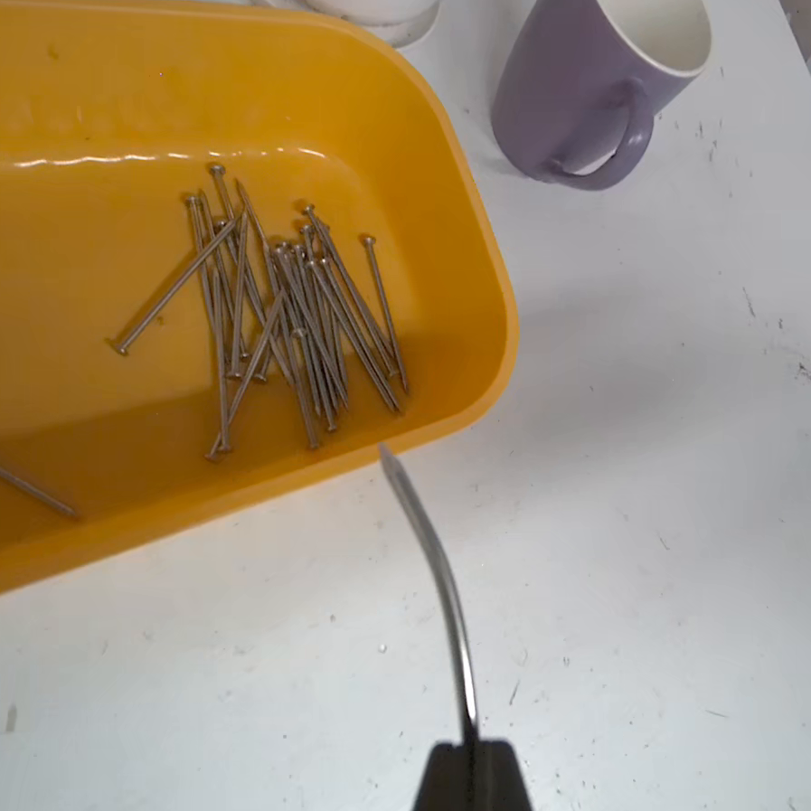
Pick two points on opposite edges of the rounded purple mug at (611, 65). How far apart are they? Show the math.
Actual span ~ 8.0 cm
Edges: (530, 13), (667, 101)
Apparent span = sqrt((667 - 530)**2 + (101 - 13)**2) = 163 px
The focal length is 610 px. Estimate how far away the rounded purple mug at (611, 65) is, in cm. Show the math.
Depth = focal length * actual span / apparent span = 610 * 8.0 / 163 = 29.9 cm
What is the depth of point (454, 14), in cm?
36.7
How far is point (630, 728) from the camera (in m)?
0.307
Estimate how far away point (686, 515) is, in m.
0.361
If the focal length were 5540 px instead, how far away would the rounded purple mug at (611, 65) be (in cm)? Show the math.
Depth = focal length * actual span / apparent span = 5540 * 8.0 / 163 = 271.9 cm
